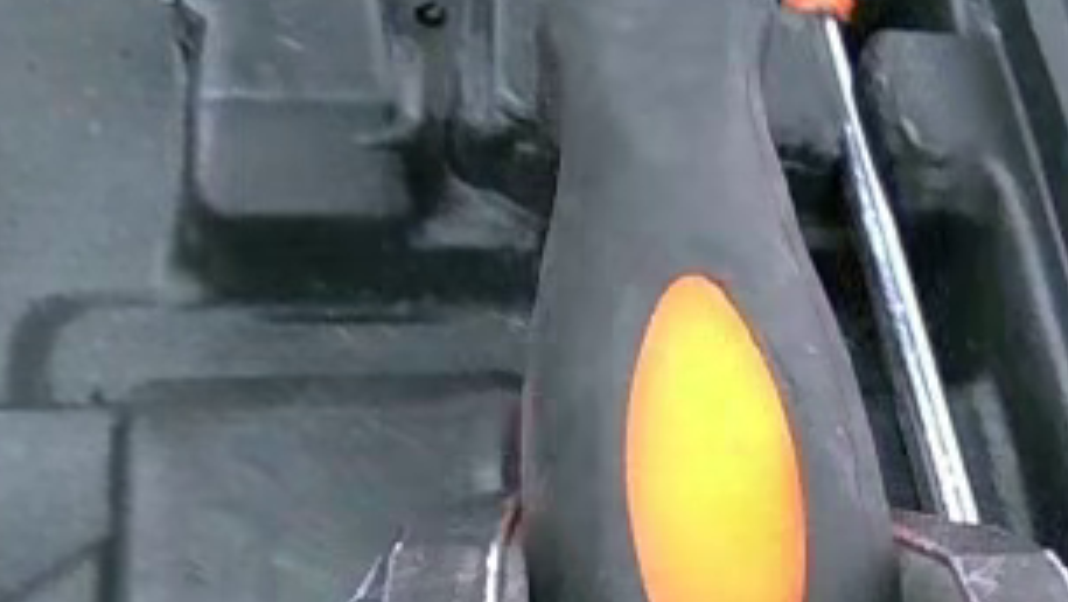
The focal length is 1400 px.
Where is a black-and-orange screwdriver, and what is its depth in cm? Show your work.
Location: (702, 491)
Opposite edges: (534, 349), (838, 330)
Size in the image = √((838 − 534)² + (349 − 330)²) = 305 px
Physical size ≈ 2.0 cm
Distance from the camera = focal length × physical size ÷ size in the image = 1400 × 2.0 ÷ 305 = 9.2 cm
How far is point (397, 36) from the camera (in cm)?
13.8
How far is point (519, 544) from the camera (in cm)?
9.1
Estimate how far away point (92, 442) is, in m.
0.12
